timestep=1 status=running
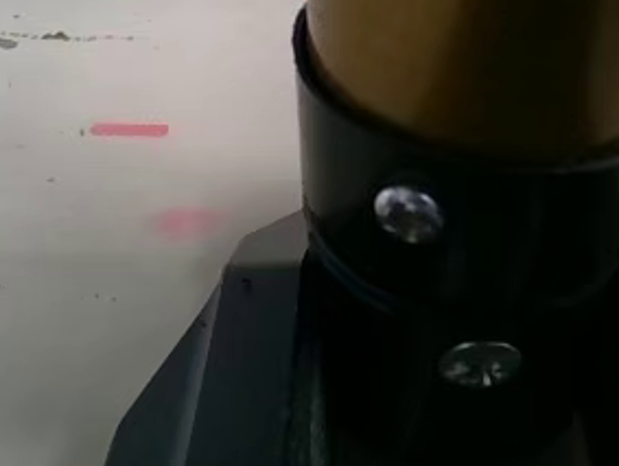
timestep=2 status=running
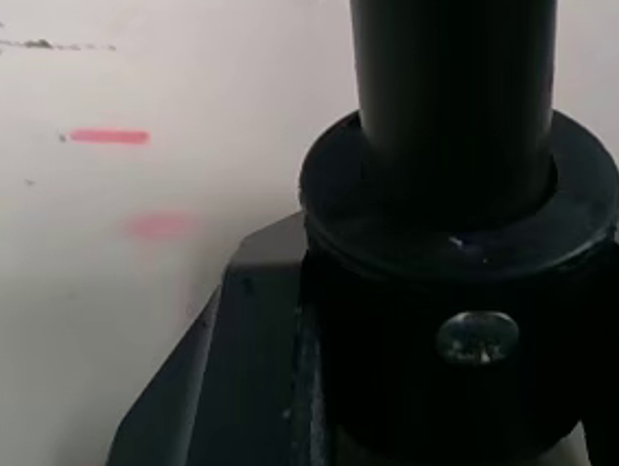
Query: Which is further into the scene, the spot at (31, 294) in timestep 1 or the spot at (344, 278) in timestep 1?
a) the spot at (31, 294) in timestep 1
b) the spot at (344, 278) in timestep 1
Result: a
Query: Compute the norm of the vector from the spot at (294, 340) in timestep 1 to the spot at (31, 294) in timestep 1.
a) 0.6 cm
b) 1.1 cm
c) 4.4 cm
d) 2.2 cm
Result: c
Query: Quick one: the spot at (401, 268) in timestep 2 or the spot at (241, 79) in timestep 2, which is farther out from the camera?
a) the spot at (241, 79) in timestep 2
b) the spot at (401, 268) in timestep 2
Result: a
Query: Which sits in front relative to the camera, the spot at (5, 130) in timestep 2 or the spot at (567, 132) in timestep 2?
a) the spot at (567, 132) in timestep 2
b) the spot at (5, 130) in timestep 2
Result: a
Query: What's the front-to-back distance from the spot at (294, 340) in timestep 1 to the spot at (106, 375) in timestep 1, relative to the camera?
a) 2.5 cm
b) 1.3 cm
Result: a
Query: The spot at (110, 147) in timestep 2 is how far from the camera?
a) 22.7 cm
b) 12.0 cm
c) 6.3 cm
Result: b
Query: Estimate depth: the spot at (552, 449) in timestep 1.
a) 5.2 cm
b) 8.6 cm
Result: b
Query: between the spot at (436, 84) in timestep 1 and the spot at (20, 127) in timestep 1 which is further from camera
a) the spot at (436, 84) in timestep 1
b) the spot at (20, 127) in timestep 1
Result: b
